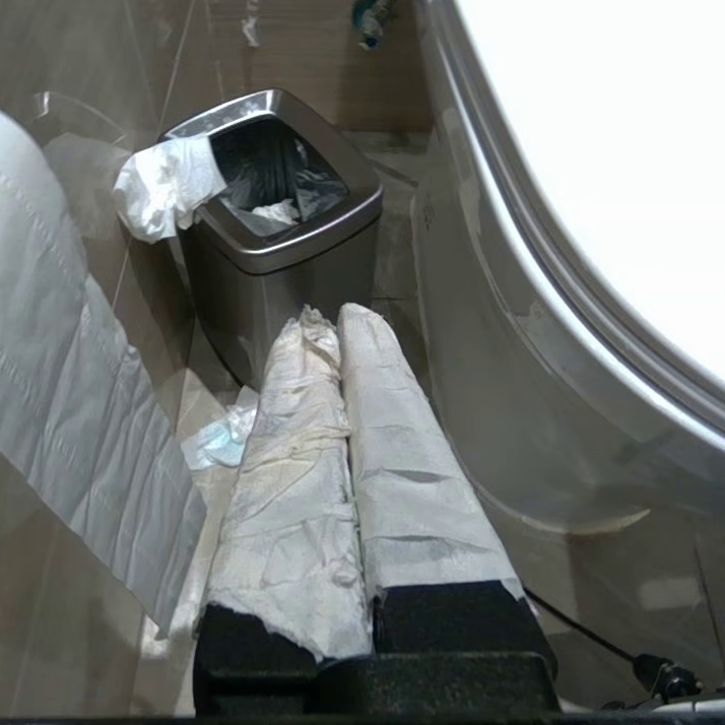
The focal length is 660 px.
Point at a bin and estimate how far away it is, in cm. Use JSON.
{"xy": [271, 266], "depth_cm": 61.9}
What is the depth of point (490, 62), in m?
0.483
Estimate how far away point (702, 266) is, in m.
0.367
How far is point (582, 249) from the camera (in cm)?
38.3
